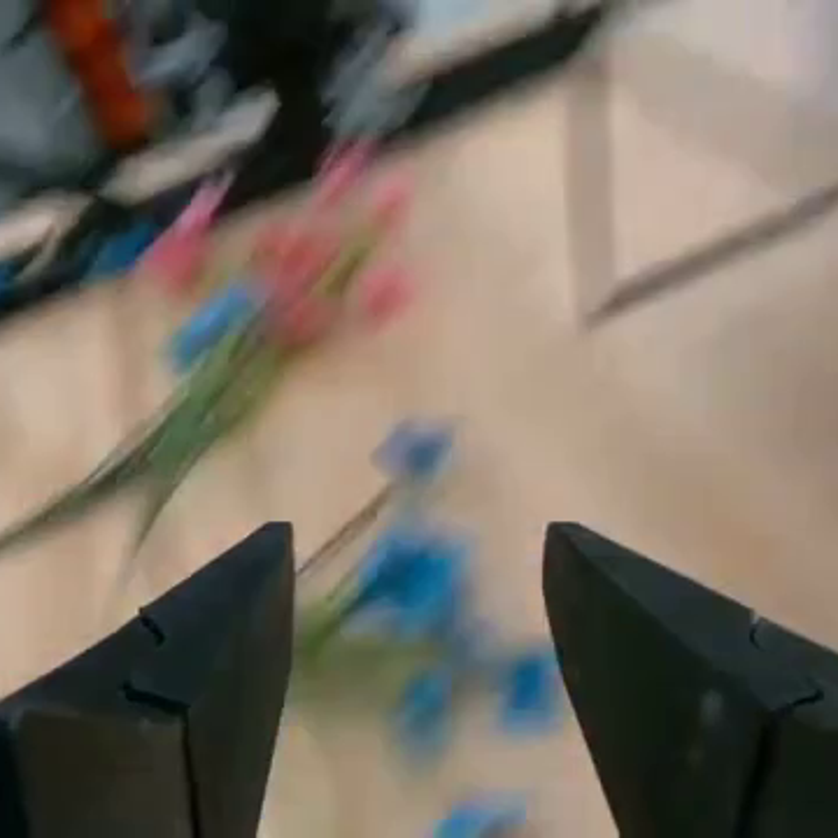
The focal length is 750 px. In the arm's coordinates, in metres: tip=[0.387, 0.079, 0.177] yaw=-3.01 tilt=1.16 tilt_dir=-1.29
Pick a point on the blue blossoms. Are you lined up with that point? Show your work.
Blue blossoms: at (408, 571)
Where the gripper would land, going straight down: below the picture
Offset right in the picture ≈ -0.044 m
Offset up in the picture ≈ 0.113 m
Picture right, in the arm's axes = (cos(yaw), sin(yaw)) = (cos(-3.01), sin(-3.01)) = (-0.991, -0.131)
Picture up, in the arm's axes = (-sin(yaw), cos(yaw)) = (0.131, -0.991)
Move = offset right × picture right + offset up × picture up = -0.044 × (-0.991, -0.131) + 0.113 × (0.131, -0.991) = (0.058, -0.106) m
New position = tip + move = (0.387, 0.079) + (0.058, -0.106) = (0.445, -0.027) m
Length of the move = √(0.058² + (-0.106)²) = 0.121 m
Lined up (within 0.02 m)? 0.121 ≥ 0.02, so no
